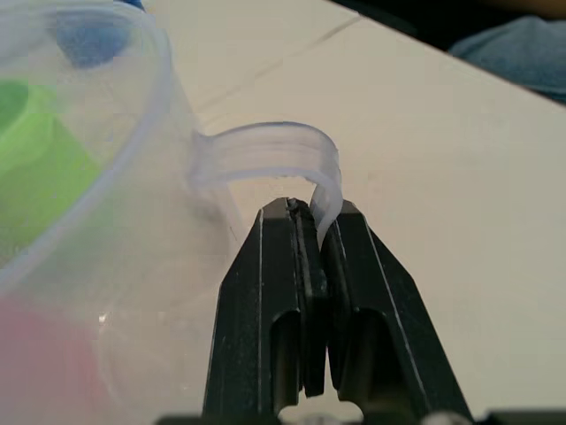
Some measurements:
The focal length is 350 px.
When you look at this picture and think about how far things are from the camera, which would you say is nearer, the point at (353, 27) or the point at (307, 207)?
Looks like the point at (307, 207).

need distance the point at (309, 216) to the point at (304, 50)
Just about 262 millimeters.

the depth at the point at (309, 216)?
About 75 millimeters.

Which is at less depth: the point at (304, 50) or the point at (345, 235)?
The point at (345, 235) sits closer.

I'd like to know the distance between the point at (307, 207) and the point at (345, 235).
Around 13 millimeters, point to point.

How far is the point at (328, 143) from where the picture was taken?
That's 78 millimeters.

